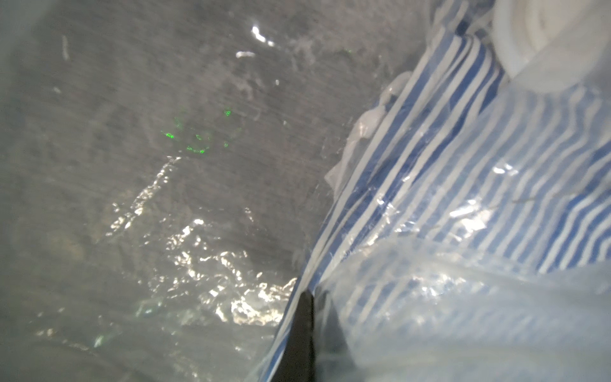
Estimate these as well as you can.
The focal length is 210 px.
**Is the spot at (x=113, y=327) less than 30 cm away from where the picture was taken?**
yes

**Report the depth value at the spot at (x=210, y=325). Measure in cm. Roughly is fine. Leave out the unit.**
12

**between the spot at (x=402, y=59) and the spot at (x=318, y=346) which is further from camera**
spot at (x=402, y=59)

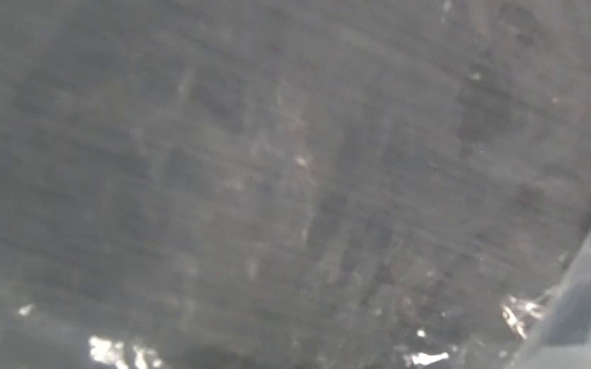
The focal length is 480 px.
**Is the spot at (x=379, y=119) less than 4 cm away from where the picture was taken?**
no

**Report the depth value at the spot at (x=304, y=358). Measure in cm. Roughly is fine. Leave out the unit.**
9

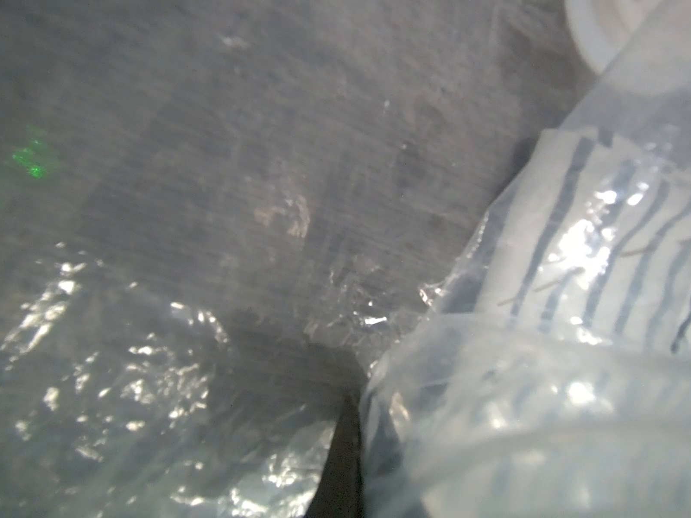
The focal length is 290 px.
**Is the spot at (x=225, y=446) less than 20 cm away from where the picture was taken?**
yes

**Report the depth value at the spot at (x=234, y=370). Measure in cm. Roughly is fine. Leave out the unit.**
9

